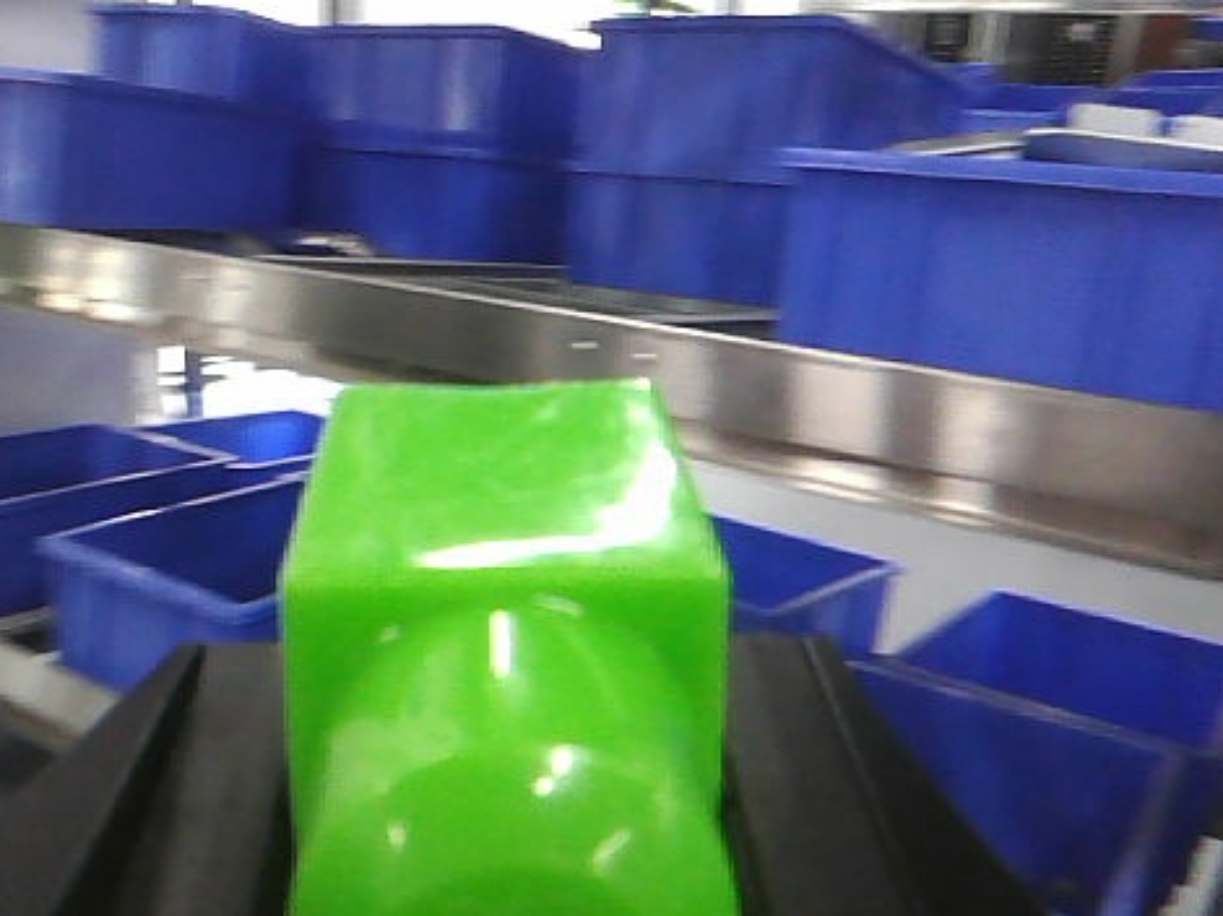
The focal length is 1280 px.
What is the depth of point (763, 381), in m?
1.030
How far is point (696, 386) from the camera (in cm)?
105.2
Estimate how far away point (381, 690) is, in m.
0.090
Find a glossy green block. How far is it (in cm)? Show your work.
Location: (506, 675)
Opposite edges: (285, 718), (727, 708)
Apparent size = sqrt((727 - 285)^2 + (718 - 708)^2) = 442 px
True size ≈ 3.2 cm
Distance from the camera = focal length * true size / apparent size = 1280 * 3.2 / 442 = 9.3 cm
